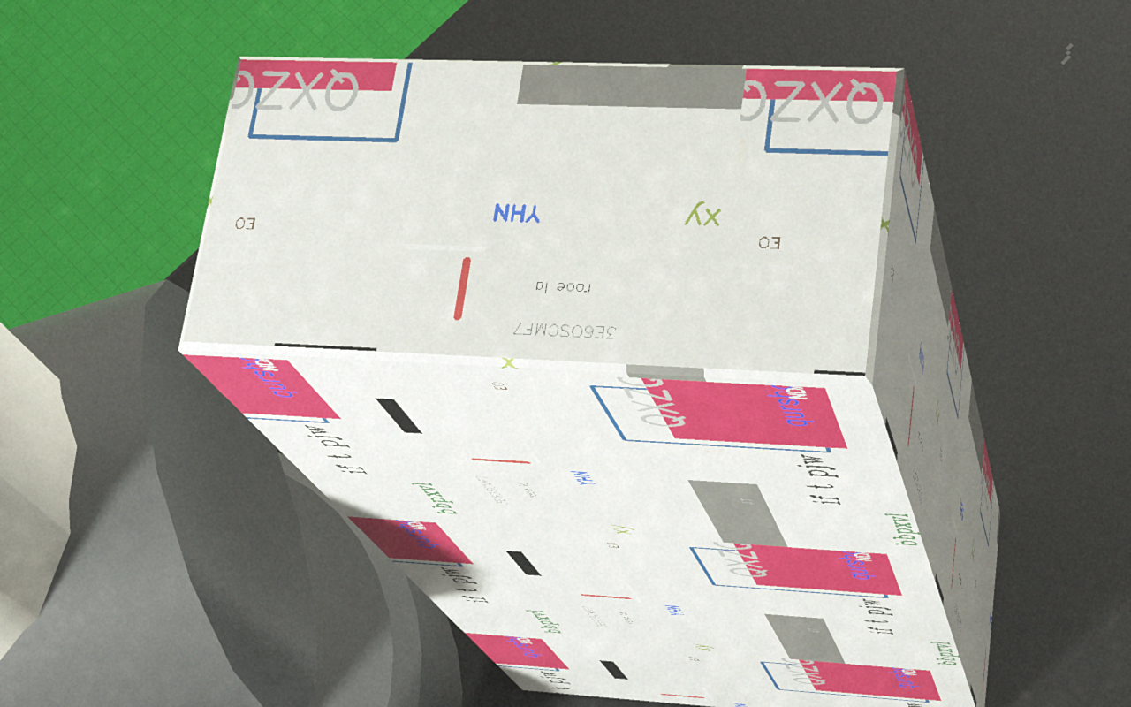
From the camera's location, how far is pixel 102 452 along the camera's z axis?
0.339 meters

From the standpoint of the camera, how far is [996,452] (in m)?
0.452

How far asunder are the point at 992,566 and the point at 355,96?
18.1cm

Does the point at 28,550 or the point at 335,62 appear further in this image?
the point at 28,550

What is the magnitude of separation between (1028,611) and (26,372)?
0.639 ft

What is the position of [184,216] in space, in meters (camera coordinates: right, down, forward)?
(-0.208, -0.074, 1.335)

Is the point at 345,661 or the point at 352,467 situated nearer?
the point at 352,467

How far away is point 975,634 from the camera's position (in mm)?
410

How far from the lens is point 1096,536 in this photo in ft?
1.449

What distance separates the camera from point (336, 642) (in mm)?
430

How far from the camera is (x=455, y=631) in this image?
0.463m

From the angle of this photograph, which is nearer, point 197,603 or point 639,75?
point 639,75

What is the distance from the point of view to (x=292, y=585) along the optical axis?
387 millimetres

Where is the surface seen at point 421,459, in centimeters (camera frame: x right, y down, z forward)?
(-1.9, 1.4, 32.6)

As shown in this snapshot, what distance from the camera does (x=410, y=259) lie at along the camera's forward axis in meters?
0.294

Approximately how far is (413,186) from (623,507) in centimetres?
6.1

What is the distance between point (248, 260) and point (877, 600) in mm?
115

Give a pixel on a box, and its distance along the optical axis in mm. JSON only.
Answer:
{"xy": [618, 365], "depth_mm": 283}
